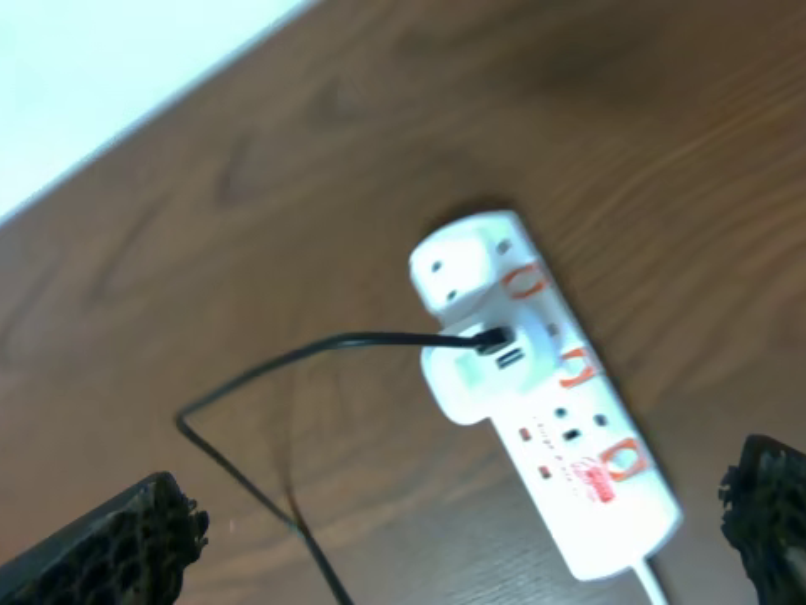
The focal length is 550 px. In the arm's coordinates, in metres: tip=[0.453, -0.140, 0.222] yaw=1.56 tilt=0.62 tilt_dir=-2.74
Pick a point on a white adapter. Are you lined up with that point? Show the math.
White adapter: at (533, 385)
Going straight down, the gripper lands at: (548, 413)
Error right in the image ~ -0.005 m
Error up in the image ~ 0.016 m
Image right, in the arm's axes = (cos(yaw), sin(yaw)) = (cos(1.56), sin(1.56)) = (0.011, 1.000)
Image up, in the arm's axes = (-sin(yaw), cos(yaw)) = (-1.000, 0.011)
Move = error right * image right + error up * image up = -0.005 * (0.011, 1.000) + 0.016 * (-1.000, 0.011) = (-0.016, -0.005) m
Goal = tip + move = (0.453, -0.140) + (-0.016, -0.005) = (0.437, -0.145) m
Distance to move = sqrt((-0.016)**2 + (-0.005)**2) = 0.017 m
Lined up (within 0.02 m)? 0.017 < 0.02, so yes
